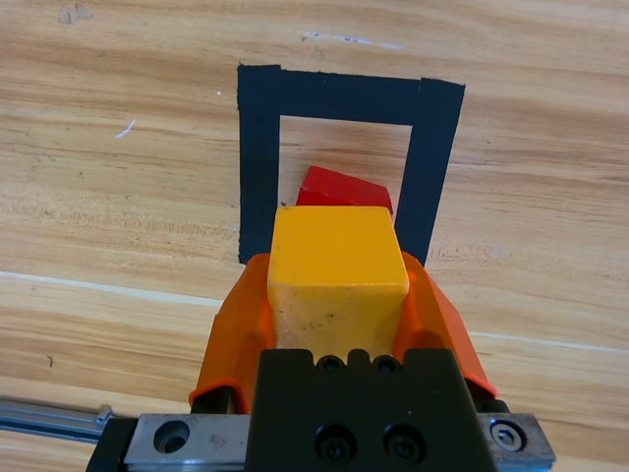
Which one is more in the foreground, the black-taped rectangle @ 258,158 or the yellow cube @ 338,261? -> the yellow cube
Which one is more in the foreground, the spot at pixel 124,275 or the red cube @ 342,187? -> the red cube @ 342,187
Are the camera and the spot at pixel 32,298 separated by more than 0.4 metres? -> no
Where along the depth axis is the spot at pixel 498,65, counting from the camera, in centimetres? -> 16.4 centimetres
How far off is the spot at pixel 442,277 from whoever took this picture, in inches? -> 8.3 inches
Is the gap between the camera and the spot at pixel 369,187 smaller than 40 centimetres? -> yes
